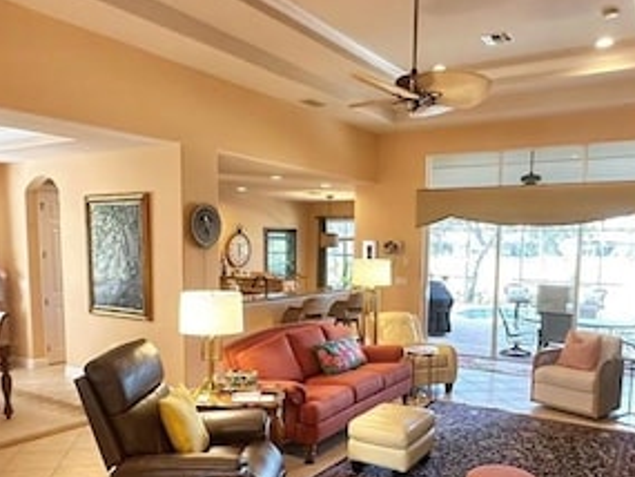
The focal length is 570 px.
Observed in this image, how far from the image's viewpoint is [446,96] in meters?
3.66

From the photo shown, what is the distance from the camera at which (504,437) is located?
4753 mm

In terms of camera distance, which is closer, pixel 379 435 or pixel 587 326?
pixel 379 435

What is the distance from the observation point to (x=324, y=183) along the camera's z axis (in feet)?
28.3

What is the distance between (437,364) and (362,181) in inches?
120

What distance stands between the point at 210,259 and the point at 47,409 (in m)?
2.25

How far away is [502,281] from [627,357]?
1.86m

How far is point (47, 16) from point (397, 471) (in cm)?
411

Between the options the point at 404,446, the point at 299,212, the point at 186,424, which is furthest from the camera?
the point at 299,212

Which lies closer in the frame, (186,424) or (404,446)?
(186,424)

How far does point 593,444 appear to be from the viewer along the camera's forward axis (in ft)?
15.0

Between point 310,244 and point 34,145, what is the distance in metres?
6.00

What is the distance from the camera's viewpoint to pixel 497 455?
4362mm

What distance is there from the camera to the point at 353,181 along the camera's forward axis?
8.14m

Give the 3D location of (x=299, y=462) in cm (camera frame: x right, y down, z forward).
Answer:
(-13, 179, 431)

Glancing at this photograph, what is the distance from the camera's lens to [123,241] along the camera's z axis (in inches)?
230

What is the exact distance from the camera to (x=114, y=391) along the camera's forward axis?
285cm

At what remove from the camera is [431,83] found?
3.57 meters

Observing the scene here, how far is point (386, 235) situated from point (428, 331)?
1532 mm

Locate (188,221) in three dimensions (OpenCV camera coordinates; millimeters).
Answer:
(-1188, -108, 5433)

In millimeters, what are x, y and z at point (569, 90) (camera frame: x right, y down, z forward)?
(2718, -1531, 6273)

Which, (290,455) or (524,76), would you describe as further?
(524,76)

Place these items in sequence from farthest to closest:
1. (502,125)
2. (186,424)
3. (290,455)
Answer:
(502,125) > (290,455) > (186,424)
